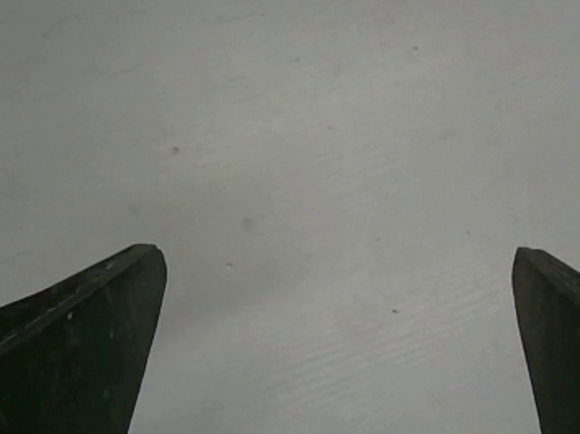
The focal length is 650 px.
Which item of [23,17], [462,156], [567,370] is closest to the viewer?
[567,370]

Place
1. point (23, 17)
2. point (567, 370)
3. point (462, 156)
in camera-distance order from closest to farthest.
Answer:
1. point (567, 370)
2. point (23, 17)
3. point (462, 156)

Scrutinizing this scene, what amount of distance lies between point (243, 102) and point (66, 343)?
7.67 inches

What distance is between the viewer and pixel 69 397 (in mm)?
111

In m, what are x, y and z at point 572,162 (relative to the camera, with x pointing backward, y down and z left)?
(-0.310, -0.027, -0.142)

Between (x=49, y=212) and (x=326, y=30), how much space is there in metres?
0.14

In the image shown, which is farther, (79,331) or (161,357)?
(161,357)

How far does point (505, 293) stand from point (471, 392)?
0.05 m

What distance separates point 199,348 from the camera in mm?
287

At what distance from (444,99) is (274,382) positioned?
6.03 inches

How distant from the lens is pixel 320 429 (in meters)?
0.29

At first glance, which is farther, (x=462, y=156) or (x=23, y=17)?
(x=462, y=156)

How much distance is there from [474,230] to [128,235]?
15.8 centimetres

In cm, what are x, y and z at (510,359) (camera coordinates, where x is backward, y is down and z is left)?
(-30.5, 6.9, -10.7)

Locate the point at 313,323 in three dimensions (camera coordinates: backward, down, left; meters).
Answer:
(-0.293, 0.048, -0.011)

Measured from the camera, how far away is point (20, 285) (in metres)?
0.28

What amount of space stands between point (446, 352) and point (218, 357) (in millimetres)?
105

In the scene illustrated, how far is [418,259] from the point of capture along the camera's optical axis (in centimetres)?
29.9

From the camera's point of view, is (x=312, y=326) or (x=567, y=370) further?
(x=312, y=326)

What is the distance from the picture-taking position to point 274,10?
0.29 meters

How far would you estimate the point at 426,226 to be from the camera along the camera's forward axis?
0.30m

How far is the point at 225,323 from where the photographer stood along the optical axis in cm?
28.8

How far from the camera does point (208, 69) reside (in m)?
0.29
